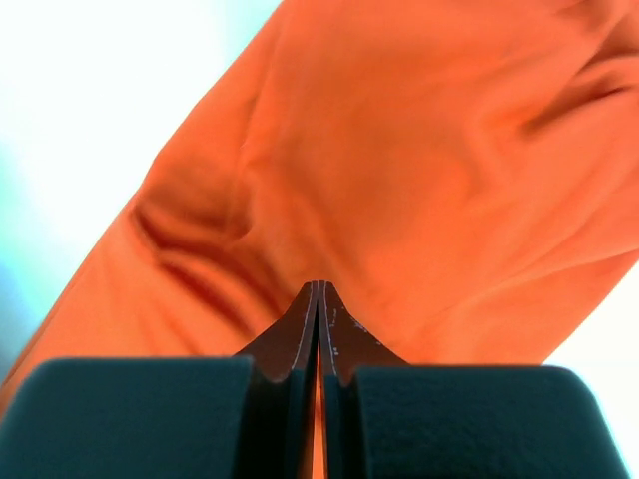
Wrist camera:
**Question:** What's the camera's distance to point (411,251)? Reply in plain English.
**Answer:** Maybe 191mm.

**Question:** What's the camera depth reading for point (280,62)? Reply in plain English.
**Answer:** 173mm, roughly.

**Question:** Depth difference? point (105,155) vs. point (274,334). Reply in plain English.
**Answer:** Point (105,155) is 86mm farther back.

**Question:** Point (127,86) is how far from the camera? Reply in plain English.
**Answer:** Maybe 172mm.

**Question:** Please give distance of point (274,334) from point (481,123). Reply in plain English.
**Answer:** Close to 144mm.

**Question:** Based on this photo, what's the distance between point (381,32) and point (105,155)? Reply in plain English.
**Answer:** About 137mm, straight-line.

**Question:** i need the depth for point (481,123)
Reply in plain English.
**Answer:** That's 178mm.

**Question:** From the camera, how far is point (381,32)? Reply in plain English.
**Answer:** I'd estimate 168mm.

